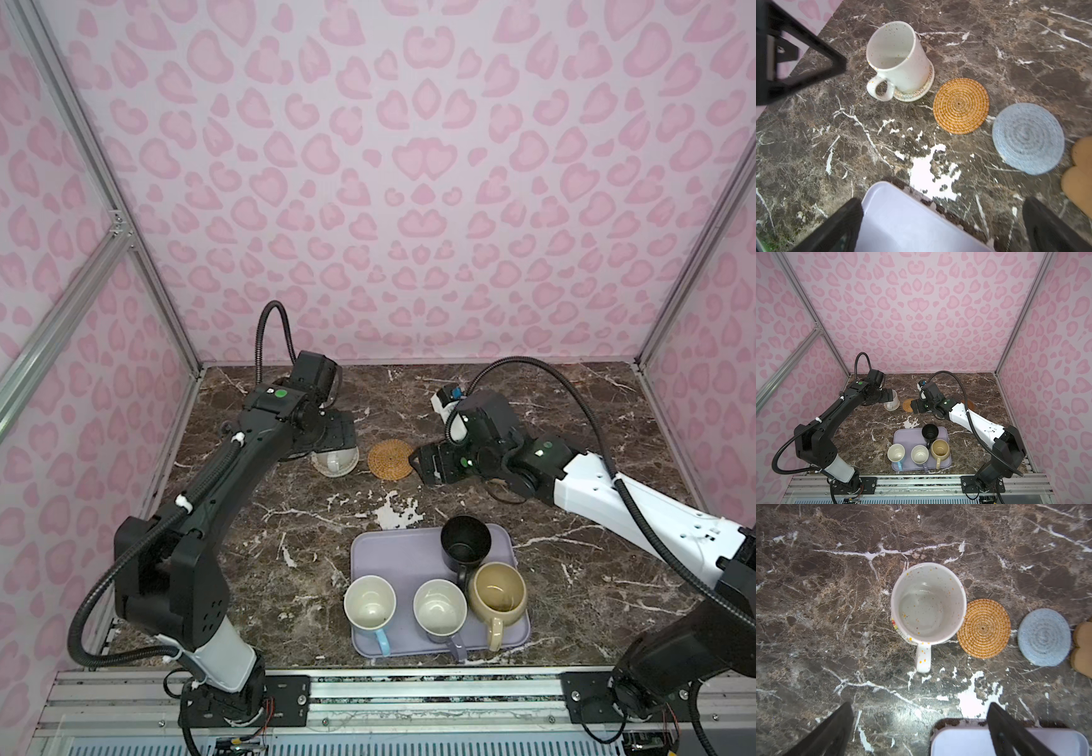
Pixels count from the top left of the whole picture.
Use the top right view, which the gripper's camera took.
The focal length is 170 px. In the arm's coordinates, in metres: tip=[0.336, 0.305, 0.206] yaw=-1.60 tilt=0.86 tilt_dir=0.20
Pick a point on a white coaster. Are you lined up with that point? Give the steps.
White coaster: at (926, 85)
Where the gripper would land if it went straight down: (969, 187)
Offset right in the picture ≈ -0.076 m
Offset up in the picture ≈ 0.180 m
Picture right, in the arm's axes = (cos(yaw), sin(yaw)) = (cos(-1.60), sin(-1.60)) = (-0.029, -1.000)
Picture up, in the arm's axes = (-sin(yaw), cos(yaw)) = (1.000, -0.029)
Move = offset right × picture right + offset up × picture up = -0.076 × (-0.029, -1.000) + 0.180 × (1.000, -0.029) = (0.182, 0.071) m
New position = tip + move = (0.336, 0.305) + (0.182, 0.071) = (0.518, 0.376) m
Distance to move = √(0.182² + 0.071²) = 0.195 m
Lined up (within 0.02 m)? 0.195 ≥ 0.02, so no
